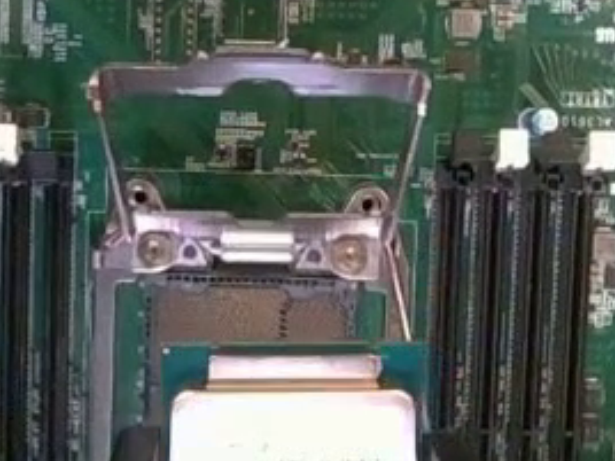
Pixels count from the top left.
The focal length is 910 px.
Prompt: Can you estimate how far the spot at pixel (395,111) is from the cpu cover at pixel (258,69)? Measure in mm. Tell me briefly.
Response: Best guess: 68 mm.

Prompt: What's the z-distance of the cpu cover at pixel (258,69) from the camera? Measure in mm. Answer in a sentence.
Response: I'd say 158 mm.

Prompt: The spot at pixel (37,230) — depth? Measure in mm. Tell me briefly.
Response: 213 mm.

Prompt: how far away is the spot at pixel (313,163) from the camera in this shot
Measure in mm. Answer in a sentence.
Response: The camera is 219 mm from the spot at pixel (313,163).

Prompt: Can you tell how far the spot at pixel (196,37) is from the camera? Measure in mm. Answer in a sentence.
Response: I'd estimate 214 mm.

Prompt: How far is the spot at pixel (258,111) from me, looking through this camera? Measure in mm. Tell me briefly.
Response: About 217 mm from the camera.

